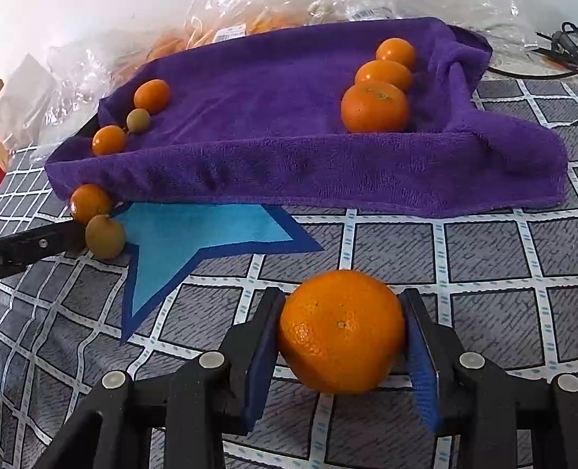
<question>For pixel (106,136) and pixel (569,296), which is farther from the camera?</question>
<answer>Pixel (106,136)</answer>
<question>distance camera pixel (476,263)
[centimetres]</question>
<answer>12.7 centimetres</answer>
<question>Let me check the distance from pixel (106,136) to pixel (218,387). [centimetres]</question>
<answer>25.7 centimetres</answer>
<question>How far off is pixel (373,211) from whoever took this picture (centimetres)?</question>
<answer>16.2 centimetres</answer>
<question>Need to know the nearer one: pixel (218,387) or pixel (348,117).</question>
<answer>Pixel (218,387)</answer>
